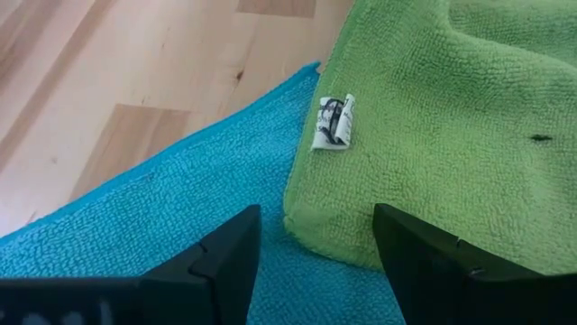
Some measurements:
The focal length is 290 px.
Please report the distance between the lens and the white care label.
[A] 12 cm
[B] 6 cm
[A]

Please estimate how far the lime green microfiber towel at (455, 69) lies from the white care label at (331, 139).
[A] 4 cm
[B] 7 cm
[B]

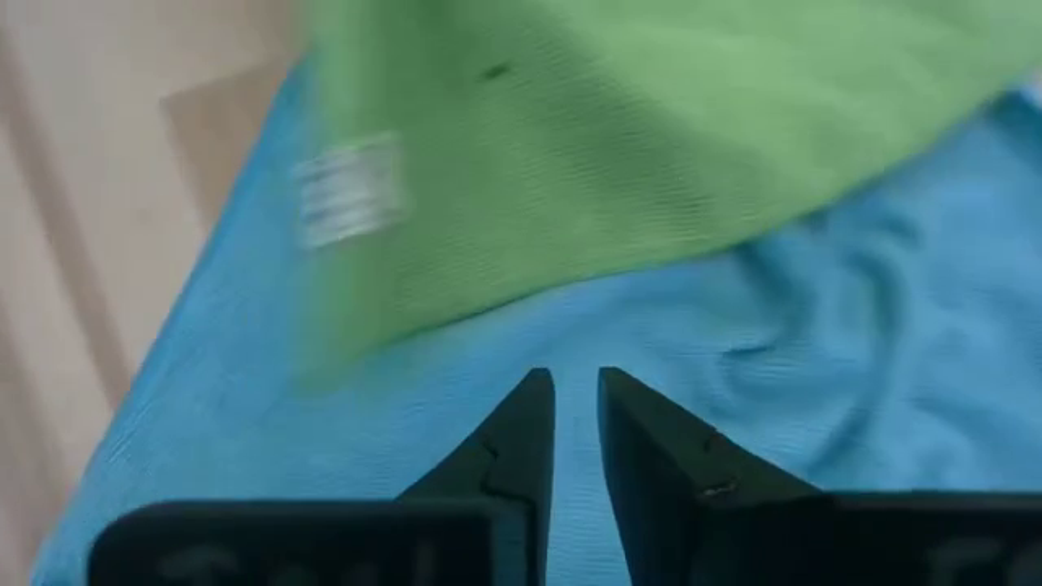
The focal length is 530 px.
Please report the distance between the lens and the lime green microfiber towel.
[A] 18 cm
[B] 28 cm
[C] 43 cm
[A]

Please estimate how far the lime green microfiber towel at (612, 132) lies from the white care label at (349, 179).
[A] 9 cm
[B] 4 cm
[A]

